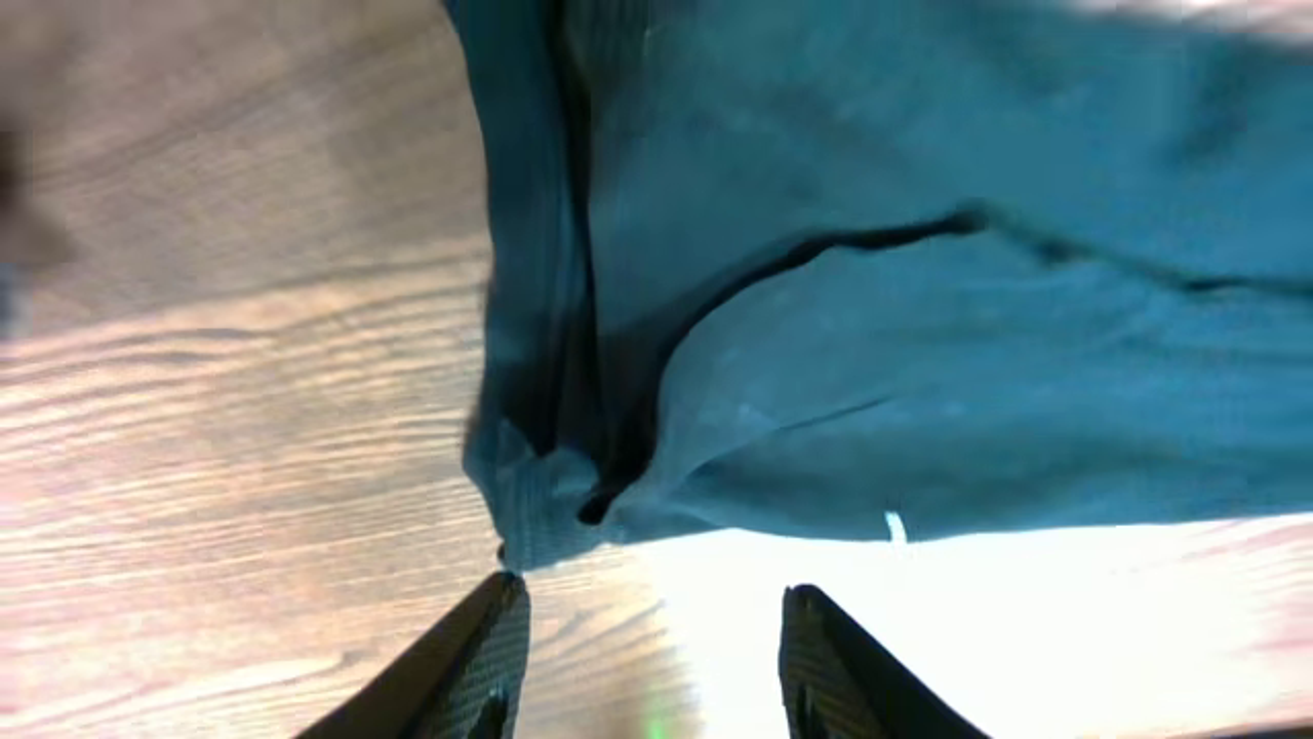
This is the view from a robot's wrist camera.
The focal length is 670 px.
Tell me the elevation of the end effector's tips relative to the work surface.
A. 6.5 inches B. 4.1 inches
B.
